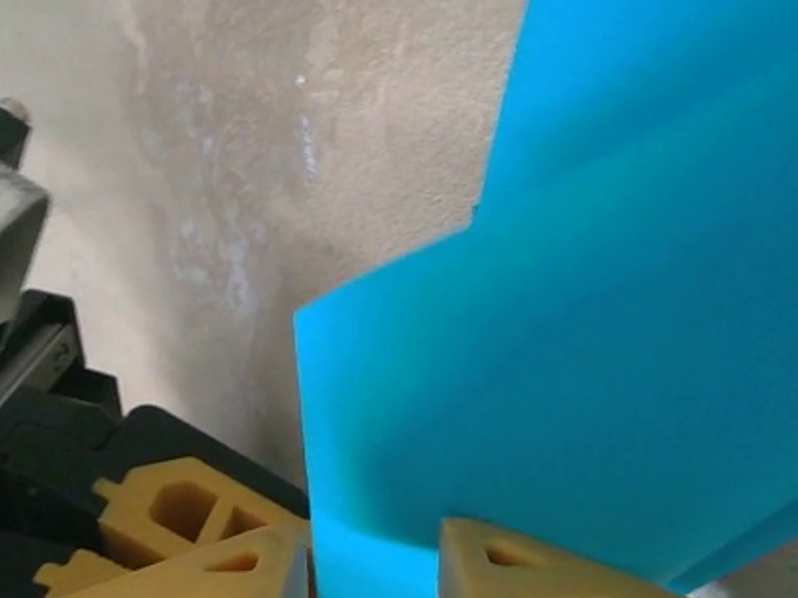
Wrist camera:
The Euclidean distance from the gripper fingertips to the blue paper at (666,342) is 1.8 in.
